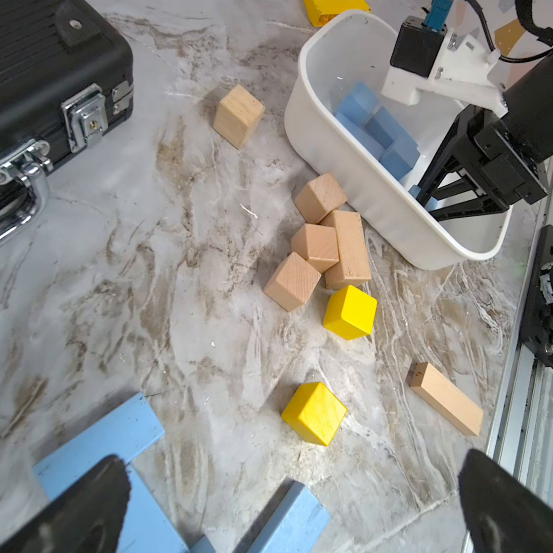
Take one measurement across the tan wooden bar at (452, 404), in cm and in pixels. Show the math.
True span ≈ 8.3 cm
Edges: (410, 366), (480, 429)
Span in pixels = sqrt((480 - 410)^2 + (429 - 366)^2) = 94 px
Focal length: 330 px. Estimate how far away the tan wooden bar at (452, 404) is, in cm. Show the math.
Depth = focal length * true span / span in pixels = 330 * 8.3 / 94 = 29.1 cm
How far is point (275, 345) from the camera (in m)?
0.26
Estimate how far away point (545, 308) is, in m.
0.42
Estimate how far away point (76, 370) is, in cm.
20.3
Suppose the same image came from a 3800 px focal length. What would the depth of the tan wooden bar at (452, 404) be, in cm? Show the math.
Depth = focal length * true span / span in pixels = 3800 * 8.3 / 94 = 335.5 cm
